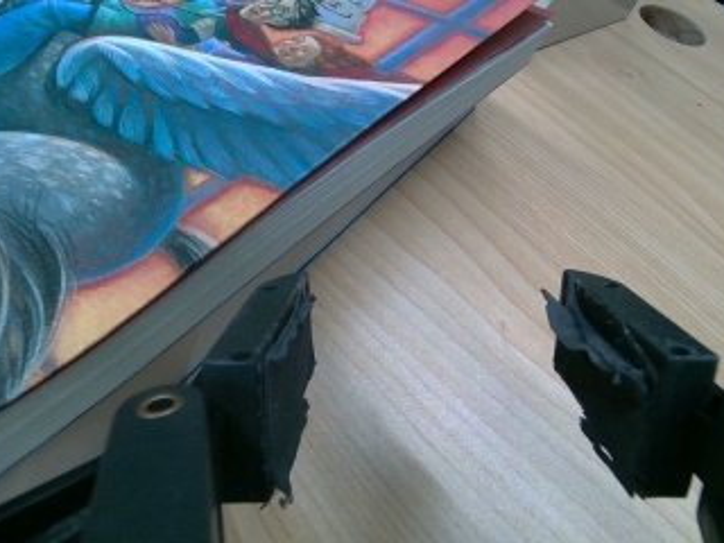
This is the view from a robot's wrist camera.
Estimate depth: the surface at (28, 64). Report lengths in centimetres. Tell me briefly.
It's about 12.1 cm away.
Estimate depth: the surface at (123, 71). Report lengths in centimetres. Tell me briefly.
It's about 12.4 cm away.
Estimate depth: the surface at (292, 139). Report lengths in centimetres. Tell me briefly.
It's about 11.3 cm away.
Estimate depth: the surface at (283, 245). Report lengths in centimetres. Tell me briefly.
It's about 10.3 cm away.
Estimate depth: the surface at (573, 315). Report lengths in centimetres. Tell me briefly.
It's about 9.2 cm away.
